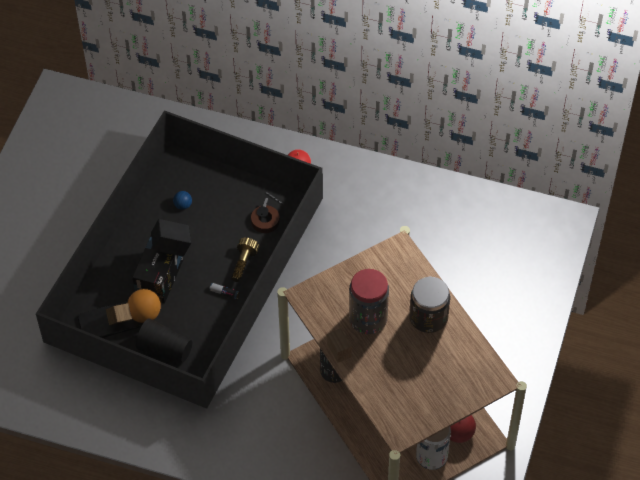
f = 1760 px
The Euclidean distance from the can @ (434, 450) to the battery @ (224, 291) measures two feet.
Measured in 3D, the distance from the surface at (338, 33) to the surface at (118, 131) is two feet.
The bolt @ (246, 251) lies at roughly thirteen feet from the camera.
The camera is separated from the battery @ (224, 291) by thirteen feet.
The depth of the can @ (434, 450) is twelve feet.
